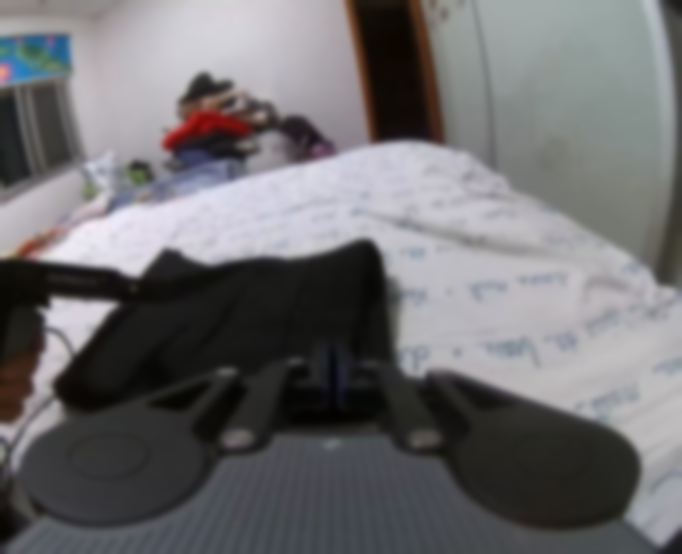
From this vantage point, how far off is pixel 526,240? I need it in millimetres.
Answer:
264
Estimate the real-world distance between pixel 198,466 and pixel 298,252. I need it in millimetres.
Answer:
319
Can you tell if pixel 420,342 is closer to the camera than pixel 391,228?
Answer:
yes
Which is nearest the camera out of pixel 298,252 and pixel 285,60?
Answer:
pixel 298,252
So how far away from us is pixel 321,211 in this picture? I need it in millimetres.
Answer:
460
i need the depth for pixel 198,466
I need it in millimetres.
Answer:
45
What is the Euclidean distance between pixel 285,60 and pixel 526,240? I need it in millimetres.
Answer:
2885
